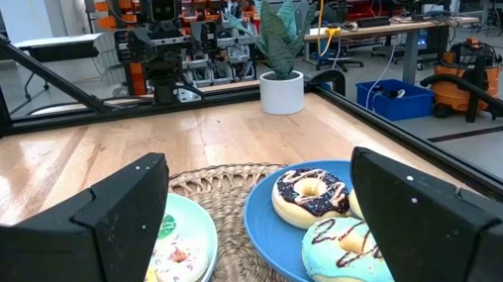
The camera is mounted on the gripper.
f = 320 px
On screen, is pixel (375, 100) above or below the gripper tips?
above
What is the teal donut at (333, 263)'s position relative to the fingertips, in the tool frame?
right 6.8 cm, down 14.3 cm and forward 9.0 cm
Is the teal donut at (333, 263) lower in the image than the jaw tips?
yes
